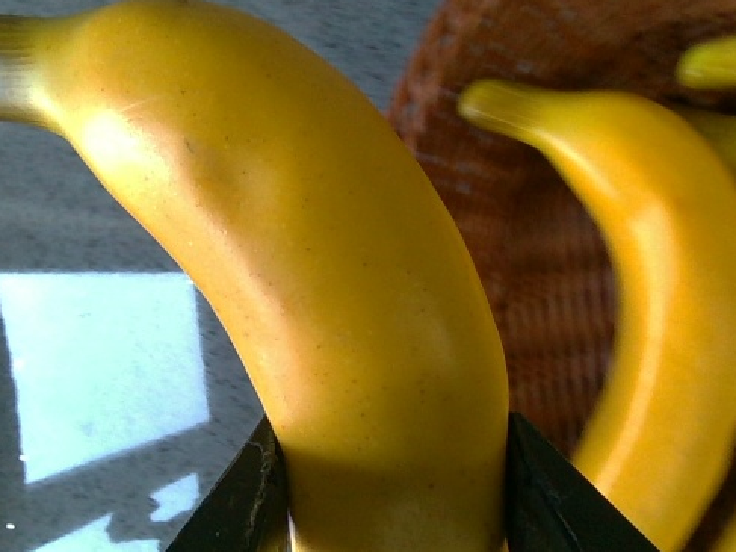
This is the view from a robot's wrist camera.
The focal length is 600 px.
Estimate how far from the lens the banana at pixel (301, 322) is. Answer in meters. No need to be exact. 0.08
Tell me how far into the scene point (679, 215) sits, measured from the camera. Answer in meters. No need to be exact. 0.17
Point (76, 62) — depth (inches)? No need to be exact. 3
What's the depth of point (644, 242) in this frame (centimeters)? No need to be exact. 18
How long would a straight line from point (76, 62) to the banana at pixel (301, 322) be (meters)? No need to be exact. 0.05
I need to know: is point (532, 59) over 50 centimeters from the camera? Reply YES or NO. NO
